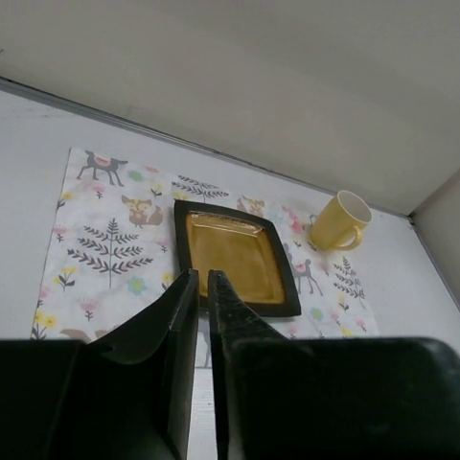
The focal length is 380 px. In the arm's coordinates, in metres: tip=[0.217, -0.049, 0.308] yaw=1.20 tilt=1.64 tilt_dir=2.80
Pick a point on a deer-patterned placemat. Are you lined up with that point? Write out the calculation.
Deer-patterned placemat: pixel (112, 259)
Going straight down, the gripper lands at: (74, 452)
Gap right in the image ≈ -0.007 m, after correcting for the viewing angle (in raw pixels, the point is right of the landing spot)
Gap up in the image ≈ 0.230 m
Image right, in the arm's axes = (cos(yaw), sin(yaw)) = (cos(1.20), sin(1.20)) = (0.362, 0.932)
Image up, in the arm's axes = (-sin(yaw), cos(yaw)) = (-0.932, 0.362)
Move = gap right * image right + gap up * image up = -0.007 * (0.362, 0.932) + 0.230 * (-0.932, 0.362) = (-0.217, 0.077) m
Target = tip + move = (0.217, -0.049) + (-0.217, 0.077) = (0.000, 0.028) m
Distance to move = sqrt((-0.217)^2 + 0.077^2) = 0.230 m
Lined up (within 0.02 m)? 0.230 >= 0.02, so no
